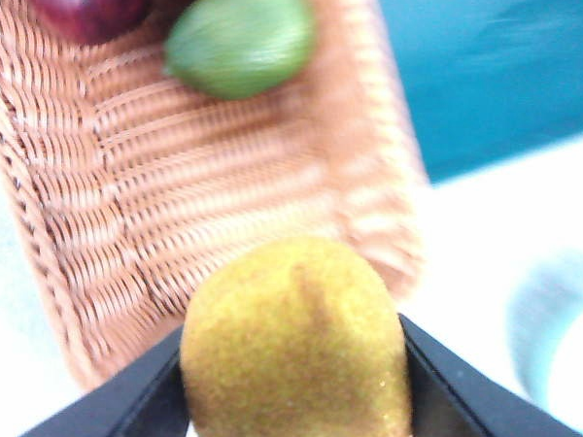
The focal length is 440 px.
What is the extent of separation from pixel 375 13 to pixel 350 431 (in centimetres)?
28.4

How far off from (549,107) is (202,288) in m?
0.31

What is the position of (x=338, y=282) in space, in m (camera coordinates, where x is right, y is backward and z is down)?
(0.010, -0.092, 0.013)

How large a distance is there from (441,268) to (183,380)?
0.24 m

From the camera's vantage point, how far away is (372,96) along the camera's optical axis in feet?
0.77

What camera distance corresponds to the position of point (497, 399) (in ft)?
0.26

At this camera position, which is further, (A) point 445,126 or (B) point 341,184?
(A) point 445,126

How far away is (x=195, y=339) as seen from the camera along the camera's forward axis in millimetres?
92

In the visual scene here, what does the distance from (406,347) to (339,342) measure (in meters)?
0.03

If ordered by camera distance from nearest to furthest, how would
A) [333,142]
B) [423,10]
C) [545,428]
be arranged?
[545,428] → [333,142] → [423,10]

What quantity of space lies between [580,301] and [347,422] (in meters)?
0.30

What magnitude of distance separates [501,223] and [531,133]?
68mm

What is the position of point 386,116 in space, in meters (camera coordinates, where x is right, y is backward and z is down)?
(0.051, -0.237, -0.055)

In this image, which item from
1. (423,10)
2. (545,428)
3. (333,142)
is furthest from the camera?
(423,10)

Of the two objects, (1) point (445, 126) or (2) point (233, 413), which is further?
(1) point (445, 126)

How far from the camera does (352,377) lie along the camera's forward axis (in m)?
0.09

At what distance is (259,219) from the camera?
0.936 ft

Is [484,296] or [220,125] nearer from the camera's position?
[220,125]

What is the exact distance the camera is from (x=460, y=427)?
79 mm

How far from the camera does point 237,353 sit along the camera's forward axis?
86 mm

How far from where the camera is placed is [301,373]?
0.09 meters

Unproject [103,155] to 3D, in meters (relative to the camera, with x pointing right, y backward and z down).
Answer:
(-0.115, -0.273, -0.038)

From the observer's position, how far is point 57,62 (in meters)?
0.26
